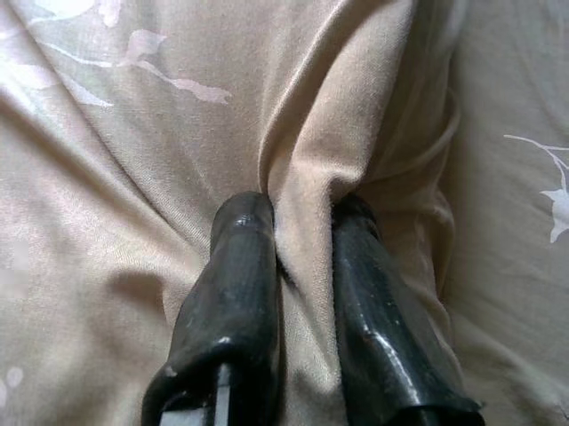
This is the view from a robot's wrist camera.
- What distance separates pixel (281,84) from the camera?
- 9.0 cm from the camera.
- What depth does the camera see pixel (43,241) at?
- It's about 8.9 cm away.
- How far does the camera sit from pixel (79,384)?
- Looks like 7.5 cm.
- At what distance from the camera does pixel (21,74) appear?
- Looks like 10.2 cm.
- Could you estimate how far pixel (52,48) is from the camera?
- Roughly 10.5 cm.
